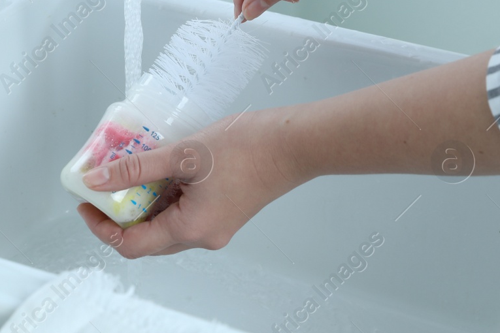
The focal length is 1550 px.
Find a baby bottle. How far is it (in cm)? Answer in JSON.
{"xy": [131, 138], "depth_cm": 102.0}
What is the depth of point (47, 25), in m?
1.343
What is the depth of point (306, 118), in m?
1.001
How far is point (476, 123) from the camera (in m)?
0.924
